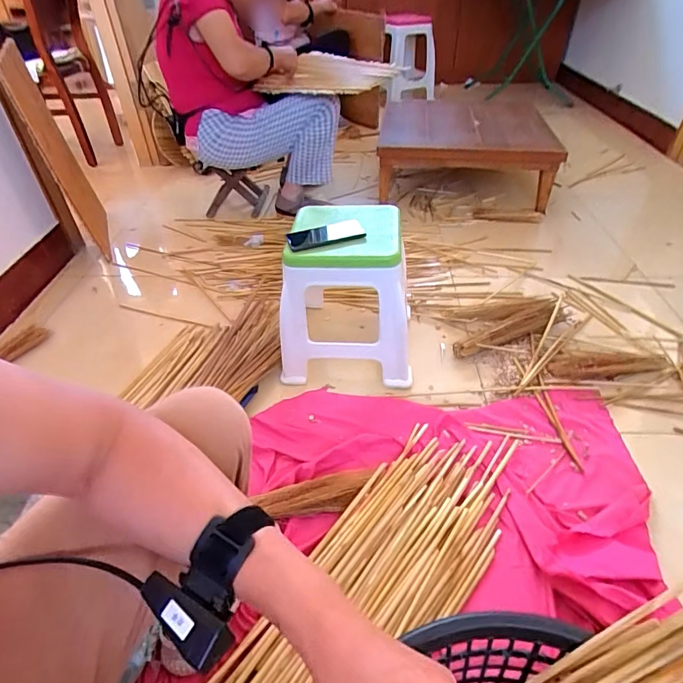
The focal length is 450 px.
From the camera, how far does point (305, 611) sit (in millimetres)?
278

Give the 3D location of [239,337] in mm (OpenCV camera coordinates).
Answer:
(-260, -10, 1140)

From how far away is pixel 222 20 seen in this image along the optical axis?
117.2 centimetres

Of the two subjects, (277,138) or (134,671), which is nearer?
(134,671)

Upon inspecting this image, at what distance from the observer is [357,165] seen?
7.718 ft

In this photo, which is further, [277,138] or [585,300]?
[277,138]

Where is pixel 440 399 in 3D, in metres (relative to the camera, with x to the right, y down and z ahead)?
(0.231, 0.135, 1.035)

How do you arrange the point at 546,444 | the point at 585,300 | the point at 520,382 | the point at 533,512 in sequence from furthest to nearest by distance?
the point at 585,300
the point at 520,382
the point at 546,444
the point at 533,512

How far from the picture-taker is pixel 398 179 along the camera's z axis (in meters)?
2.12

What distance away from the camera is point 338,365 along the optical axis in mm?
1066

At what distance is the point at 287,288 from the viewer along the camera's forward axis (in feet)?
3.09

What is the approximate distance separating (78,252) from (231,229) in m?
0.55

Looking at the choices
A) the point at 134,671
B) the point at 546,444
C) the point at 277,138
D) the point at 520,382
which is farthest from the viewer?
the point at 277,138

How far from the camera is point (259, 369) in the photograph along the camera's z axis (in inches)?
43.31

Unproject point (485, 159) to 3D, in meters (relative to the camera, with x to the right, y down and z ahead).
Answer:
(0.554, -0.700, 1.711)

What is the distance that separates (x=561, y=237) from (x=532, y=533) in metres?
1.51

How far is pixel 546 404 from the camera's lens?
99.8cm

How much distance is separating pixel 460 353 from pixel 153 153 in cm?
203.2

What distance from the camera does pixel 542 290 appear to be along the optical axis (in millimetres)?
1352

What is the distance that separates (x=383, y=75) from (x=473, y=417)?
128.2cm

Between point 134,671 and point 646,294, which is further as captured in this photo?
point 646,294

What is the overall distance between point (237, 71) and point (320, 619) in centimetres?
154.3

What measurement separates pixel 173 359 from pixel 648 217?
6.168ft
